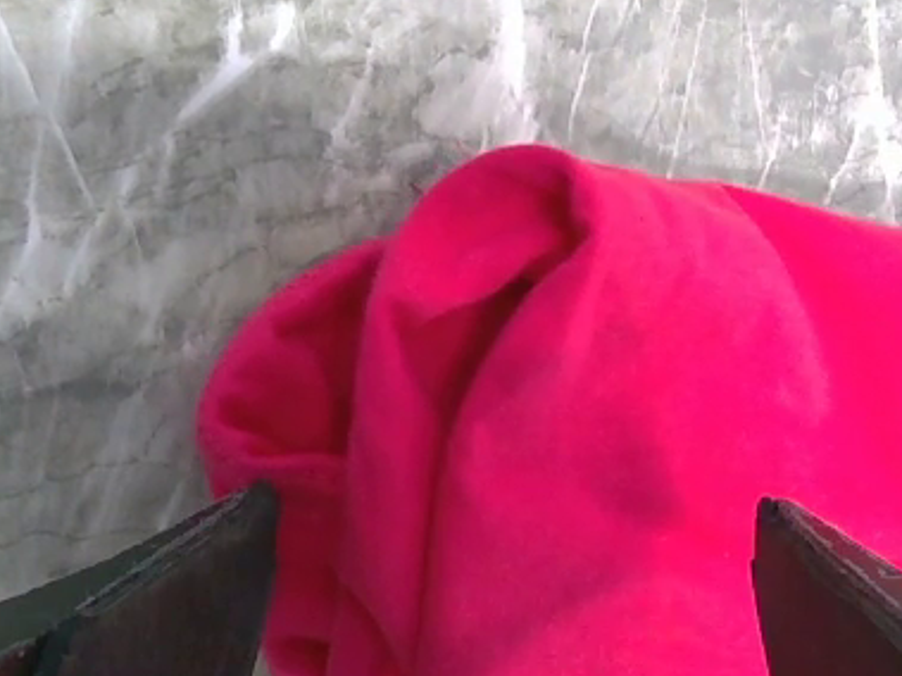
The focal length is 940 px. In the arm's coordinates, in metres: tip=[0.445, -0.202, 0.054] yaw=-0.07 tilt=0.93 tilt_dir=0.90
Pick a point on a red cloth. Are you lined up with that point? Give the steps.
Red cloth: pixel (522, 415)
Going straight down, the gripper lands at: (489, 504)
Offset right in the picture ≈ 0.006 m
Offset up in the picture ≈ 0.014 m
Picture right, in the arm's axes = (cos(yaw), sin(yaw)) = (cos(-0.07), sin(-0.07)) = (0.998, -0.070)
Picture up, in the arm's axes = (-sin(yaw), cos(yaw)) = (0.070, 0.998)
Move = offset right × picture right + offset up × picture up = 0.006 × (0.998, -0.070) + 0.014 × (0.070, 0.998) = (0.007, 0.014) m
New position = tip + move = (0.445, -0.202) + (0.007, 0.014) = (0.452, -0.188) m
Length of the move = √(0.007² + 0.014²) = 0.016 m
Lined up (within 0.02 m)? 0.016 < 0.02, so yes
